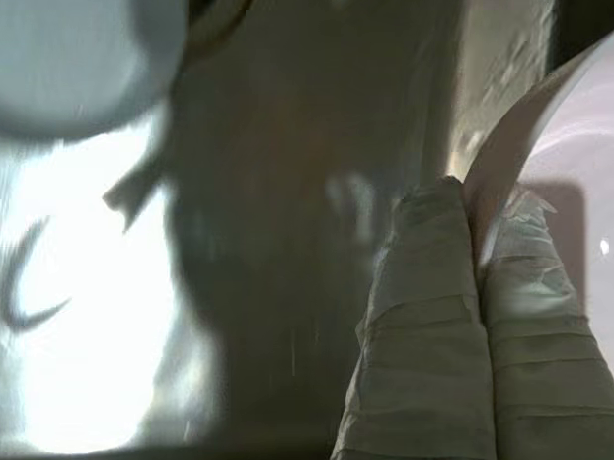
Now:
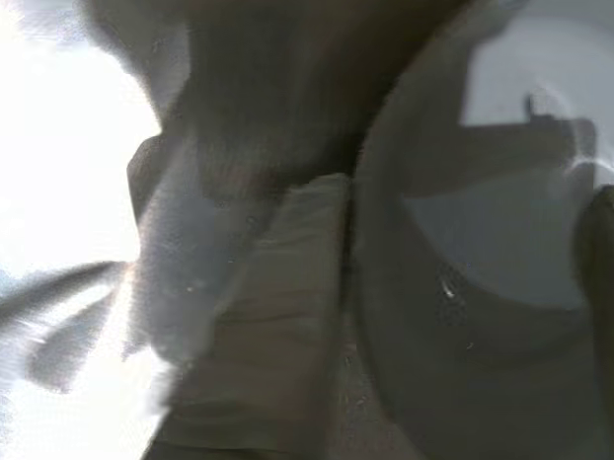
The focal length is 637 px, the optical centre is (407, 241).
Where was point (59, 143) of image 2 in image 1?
out of view
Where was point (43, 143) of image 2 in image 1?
out of view
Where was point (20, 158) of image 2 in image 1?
out of view
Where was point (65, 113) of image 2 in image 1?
out of view
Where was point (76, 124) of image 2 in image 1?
out of view
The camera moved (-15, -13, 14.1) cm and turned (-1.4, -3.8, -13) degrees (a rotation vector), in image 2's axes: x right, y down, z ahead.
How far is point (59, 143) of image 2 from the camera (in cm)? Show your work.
Same point in image 1: out of view, so can't triangulate
Depth ≈ 13.3 cm
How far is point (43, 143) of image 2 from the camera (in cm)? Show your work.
Same point in image 1: out of view, so can't triangulate
Depth ≈ 13.2 cm
